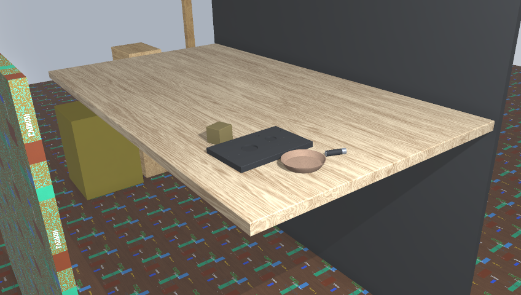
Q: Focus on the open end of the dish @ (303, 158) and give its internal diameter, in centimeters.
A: 9.8
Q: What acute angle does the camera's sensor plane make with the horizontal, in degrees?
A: 66
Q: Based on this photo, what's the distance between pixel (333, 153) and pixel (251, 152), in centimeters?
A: 19.0
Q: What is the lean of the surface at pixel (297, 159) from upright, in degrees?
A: 89
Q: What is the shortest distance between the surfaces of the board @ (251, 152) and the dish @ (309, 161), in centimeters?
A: 1.2
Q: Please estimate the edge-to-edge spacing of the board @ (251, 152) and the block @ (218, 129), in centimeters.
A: 1.3
